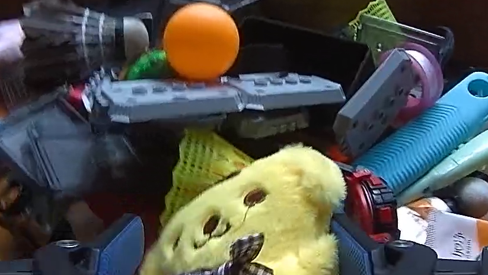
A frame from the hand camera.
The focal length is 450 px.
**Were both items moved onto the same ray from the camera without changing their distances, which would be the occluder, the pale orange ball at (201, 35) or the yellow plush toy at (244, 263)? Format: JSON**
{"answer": "the yellow plush toy"}

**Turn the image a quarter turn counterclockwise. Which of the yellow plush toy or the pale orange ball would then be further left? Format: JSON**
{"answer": "the pale orange ball"}

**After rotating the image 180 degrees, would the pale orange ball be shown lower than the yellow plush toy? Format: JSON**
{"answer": "yes"}

